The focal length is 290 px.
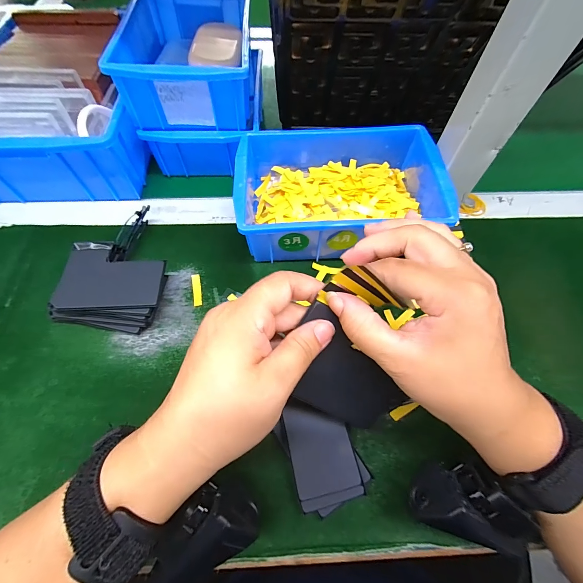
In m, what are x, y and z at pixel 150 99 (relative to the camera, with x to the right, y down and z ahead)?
(-0.138, -0.188, 0.289)

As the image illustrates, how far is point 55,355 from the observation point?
0.260 m

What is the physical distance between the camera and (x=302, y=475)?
8.22 inches

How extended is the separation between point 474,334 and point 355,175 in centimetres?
24.2

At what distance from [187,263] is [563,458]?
12.32 inches

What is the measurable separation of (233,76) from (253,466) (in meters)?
0.338

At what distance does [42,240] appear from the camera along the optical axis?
1.042 feet

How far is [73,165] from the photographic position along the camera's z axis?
302 mm

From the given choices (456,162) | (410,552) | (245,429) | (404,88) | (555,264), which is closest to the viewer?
(245,429)

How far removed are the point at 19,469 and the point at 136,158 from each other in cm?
31.0

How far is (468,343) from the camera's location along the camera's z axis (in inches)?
5.40

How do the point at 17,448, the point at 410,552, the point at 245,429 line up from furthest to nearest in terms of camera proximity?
the point at 17,448 → the point at 410,552 → the point at 245,429

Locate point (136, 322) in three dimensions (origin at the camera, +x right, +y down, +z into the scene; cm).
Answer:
(-13.4, 2.6, 25.5)

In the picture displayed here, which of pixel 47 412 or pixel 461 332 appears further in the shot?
pixel 47 412

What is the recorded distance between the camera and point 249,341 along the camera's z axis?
0.142 metres

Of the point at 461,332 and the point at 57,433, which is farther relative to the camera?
the point at 57,433

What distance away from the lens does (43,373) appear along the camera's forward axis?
0.832 ft

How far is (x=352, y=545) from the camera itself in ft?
0.660

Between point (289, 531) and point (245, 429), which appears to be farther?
point (289, 531)

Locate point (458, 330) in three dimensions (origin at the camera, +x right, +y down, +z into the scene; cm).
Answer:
(7.8, 1.8, 13.8)

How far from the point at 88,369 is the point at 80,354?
0.018m

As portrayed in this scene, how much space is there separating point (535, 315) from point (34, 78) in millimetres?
592

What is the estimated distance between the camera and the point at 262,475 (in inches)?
8.68
